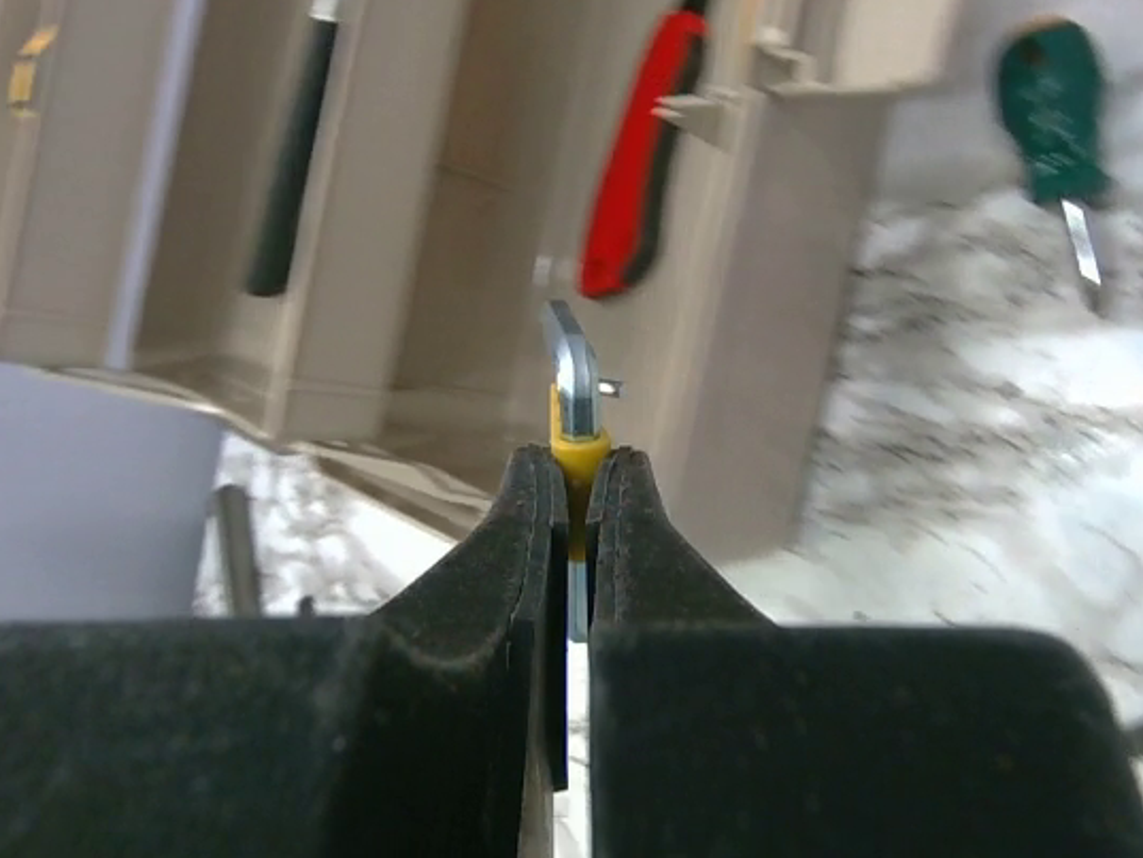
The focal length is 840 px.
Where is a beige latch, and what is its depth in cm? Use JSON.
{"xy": [45, 37], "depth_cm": 34.0}
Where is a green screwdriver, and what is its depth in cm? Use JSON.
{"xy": [1048, 84], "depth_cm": 26.5}
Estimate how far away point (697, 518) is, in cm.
26.6
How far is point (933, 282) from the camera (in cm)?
31.4
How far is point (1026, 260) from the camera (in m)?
0.292
